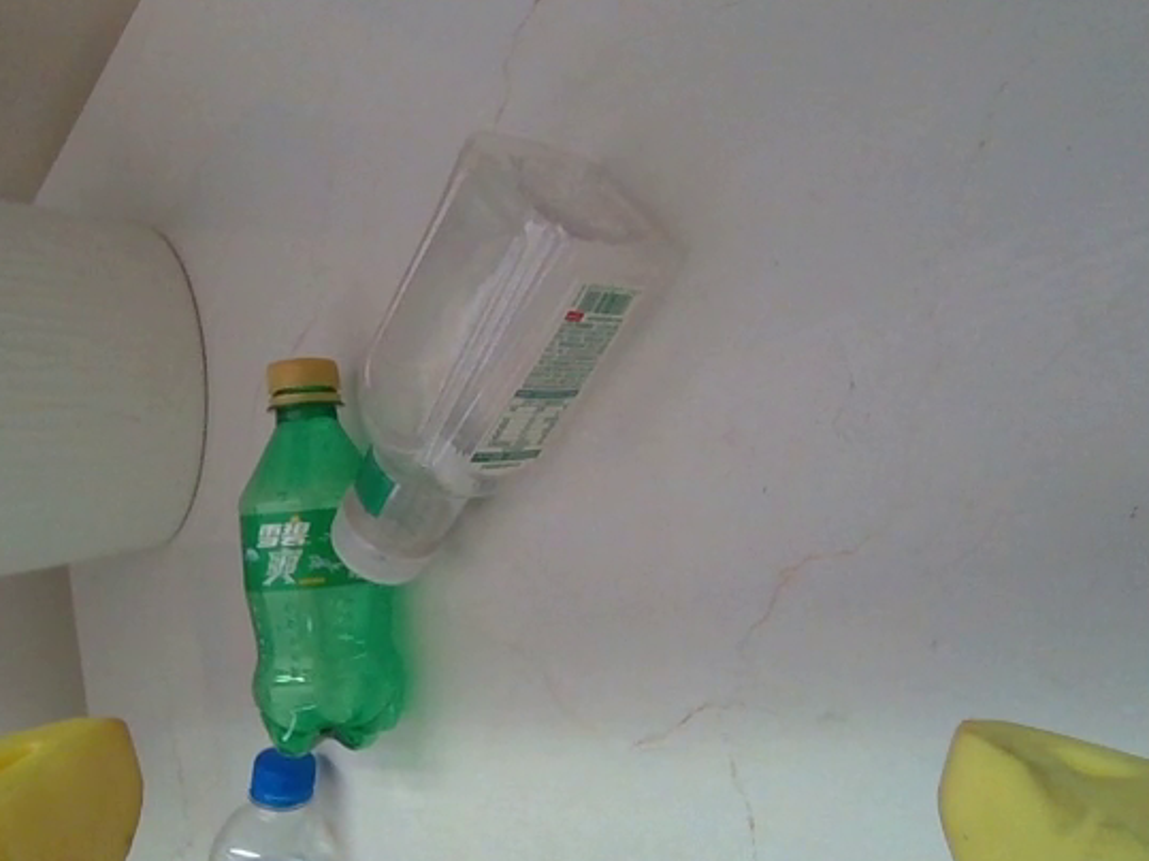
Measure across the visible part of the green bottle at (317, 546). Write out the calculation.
Real size ~ 15.6 cm
Edge pixels: (301, 358), (335, 738)
Size in the image = sqrt((335 - 301)**2 + (738 - 358)**2) = 382 px
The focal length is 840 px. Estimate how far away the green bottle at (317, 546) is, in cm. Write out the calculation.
Distance from the camera = focal length * real size / size in the image = 840 * 15.6 / 382 = 34.3 cm
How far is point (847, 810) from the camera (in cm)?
22.3
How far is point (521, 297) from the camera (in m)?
0.229
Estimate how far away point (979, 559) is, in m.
0.196
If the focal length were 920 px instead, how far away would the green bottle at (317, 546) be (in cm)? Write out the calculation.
Distance from the camera = focal length * real size / size in the image = 920 * 15.6 / 382 = 37.6 cm
